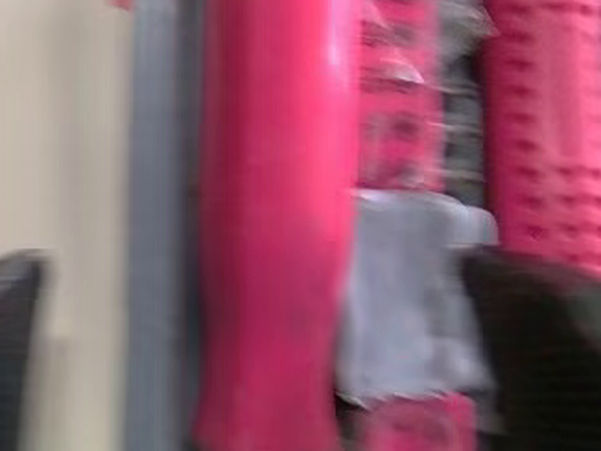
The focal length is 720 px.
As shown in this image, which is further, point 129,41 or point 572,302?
point 129,41

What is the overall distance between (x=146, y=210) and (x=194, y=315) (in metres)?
0.019

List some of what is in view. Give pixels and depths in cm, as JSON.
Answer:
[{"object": "red screwdriver handle", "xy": [277, 138], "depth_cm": 10.5}]

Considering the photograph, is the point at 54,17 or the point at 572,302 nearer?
the point at 572,302

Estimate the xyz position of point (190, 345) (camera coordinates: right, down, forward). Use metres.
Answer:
(-0.018, 0.019, 0.115)

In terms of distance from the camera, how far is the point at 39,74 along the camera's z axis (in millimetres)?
127

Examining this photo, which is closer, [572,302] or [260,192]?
[572,302]

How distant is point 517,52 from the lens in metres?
0.128

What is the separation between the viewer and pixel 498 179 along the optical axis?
0.127 m

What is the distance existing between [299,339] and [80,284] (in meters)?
0.041

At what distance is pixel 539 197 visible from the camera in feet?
0.412

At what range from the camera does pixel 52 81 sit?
0.127 metres

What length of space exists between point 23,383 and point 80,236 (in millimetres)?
38

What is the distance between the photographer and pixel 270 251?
0.106 meters

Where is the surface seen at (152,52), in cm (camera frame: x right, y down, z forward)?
(-2.4, -2.8, 11.5)

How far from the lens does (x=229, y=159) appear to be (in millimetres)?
106

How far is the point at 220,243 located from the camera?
107 mm

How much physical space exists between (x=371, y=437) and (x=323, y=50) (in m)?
0.059
